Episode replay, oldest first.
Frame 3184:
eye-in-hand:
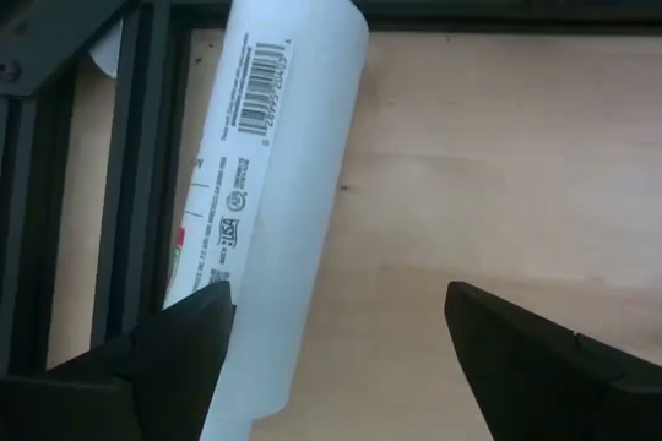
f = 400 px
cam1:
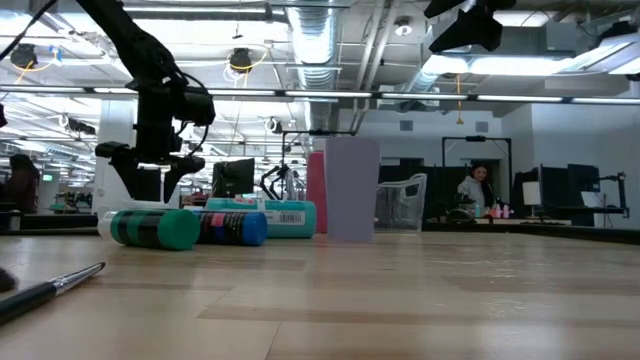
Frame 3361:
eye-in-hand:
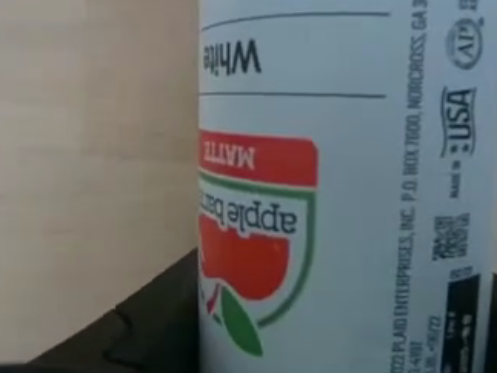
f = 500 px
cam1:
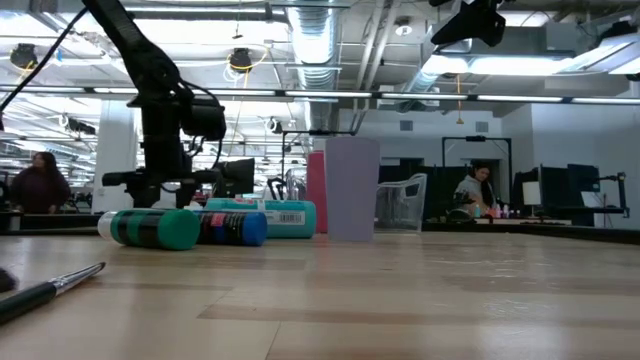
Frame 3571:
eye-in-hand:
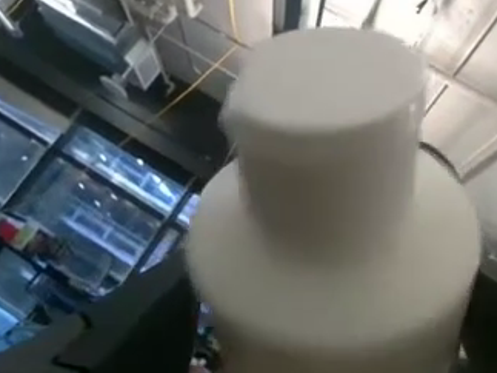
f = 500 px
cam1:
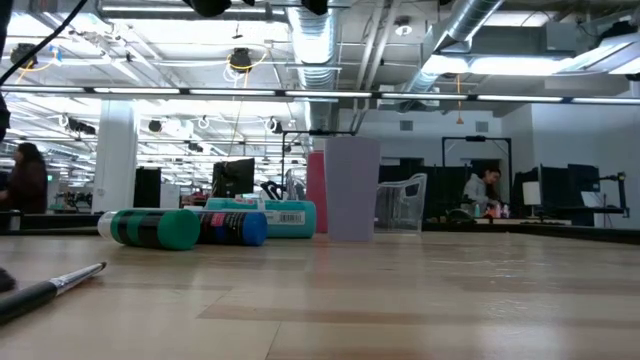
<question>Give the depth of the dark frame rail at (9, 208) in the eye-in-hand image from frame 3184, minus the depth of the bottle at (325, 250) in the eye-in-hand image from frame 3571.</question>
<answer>8.1 cm</answer>
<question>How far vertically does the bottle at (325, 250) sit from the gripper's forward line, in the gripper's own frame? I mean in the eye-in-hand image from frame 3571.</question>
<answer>Up: 1.9 cm</answer>
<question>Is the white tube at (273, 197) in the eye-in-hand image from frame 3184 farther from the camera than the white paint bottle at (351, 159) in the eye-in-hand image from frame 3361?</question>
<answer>Yes</answer>
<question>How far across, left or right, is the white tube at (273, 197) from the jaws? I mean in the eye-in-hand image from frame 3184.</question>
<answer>Left: 2.1 cm</answer>
